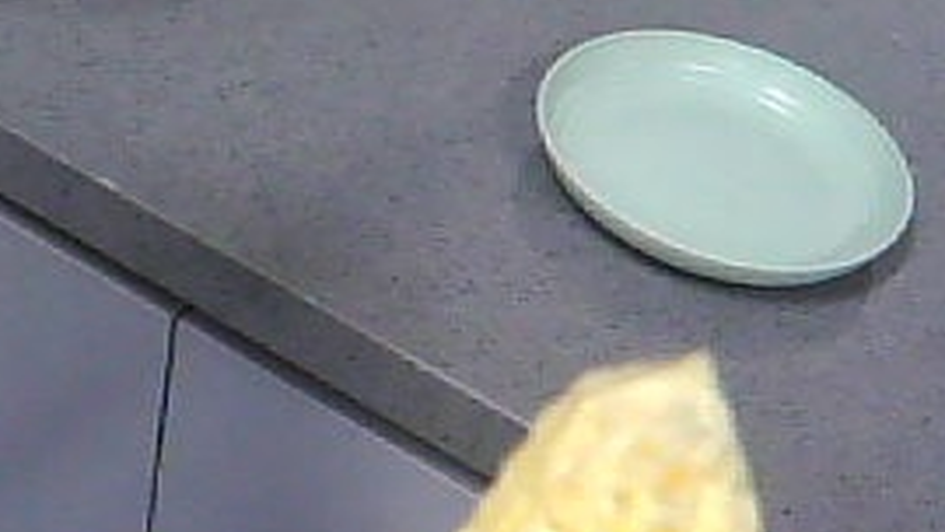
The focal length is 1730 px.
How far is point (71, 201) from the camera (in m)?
0.801
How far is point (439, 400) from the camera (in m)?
0.756
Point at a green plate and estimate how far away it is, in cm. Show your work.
Pixel: (712, 152)
Edges: (541, 99), (906, 221)
Apparent size = sqrt((906 - 541)**2 + (221 - 99)**2) = 385 px
True size ~ 19.4 cm
Depth = focal length * true size / apparent size = 1730 * 19.4 / 385 = 87.2 cm
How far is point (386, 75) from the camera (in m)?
0.891
